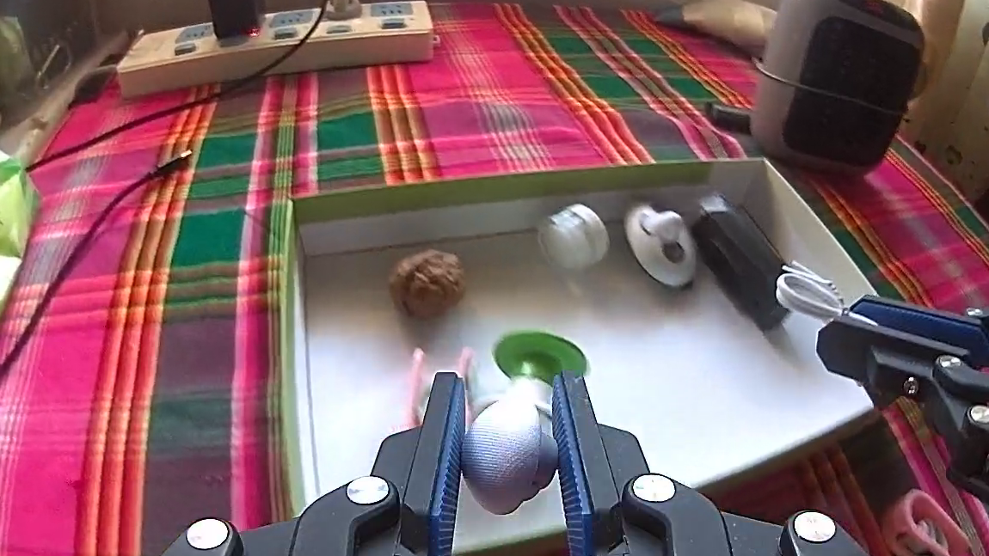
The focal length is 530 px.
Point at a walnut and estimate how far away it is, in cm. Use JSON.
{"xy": [426, 283], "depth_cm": 19.4}
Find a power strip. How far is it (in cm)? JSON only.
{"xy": [388, 31], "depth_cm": 35.9}
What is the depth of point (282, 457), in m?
0.16
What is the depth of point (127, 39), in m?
0.42
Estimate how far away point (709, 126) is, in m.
0.36
